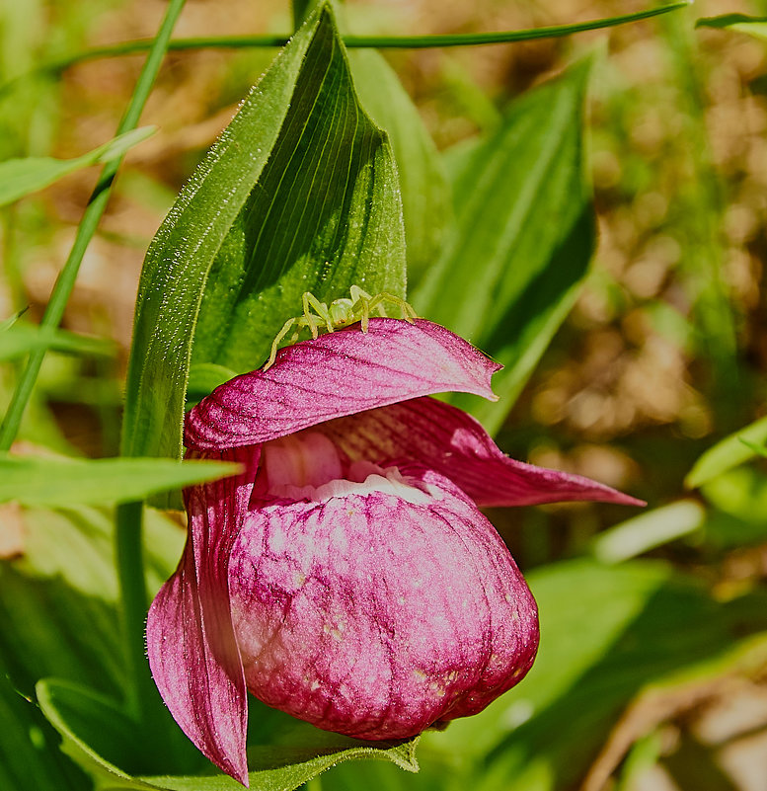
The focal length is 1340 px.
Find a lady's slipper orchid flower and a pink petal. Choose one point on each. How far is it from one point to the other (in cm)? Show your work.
Lady's slipper orchid flower: pixel (348, 547), depth ≈ 15.4 cm
Pink petal: pixel (205, 623), depth ≈ 16.1 cm
Gap in the image plane ≈ 2.0 cm
Depth gap = 16.1 − 15.4 = 0.7 cm
Total distance = √(gap in the image plane² + depth gap²) = √(2.0² + 0.7²) = 2.1 cm
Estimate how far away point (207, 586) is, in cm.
16.2
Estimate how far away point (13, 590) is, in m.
0.21
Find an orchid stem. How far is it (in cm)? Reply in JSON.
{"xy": [132, 605], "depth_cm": 18.7}
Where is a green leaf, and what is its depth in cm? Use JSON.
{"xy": [516, 237], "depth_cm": 23.8}
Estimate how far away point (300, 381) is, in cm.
15.7
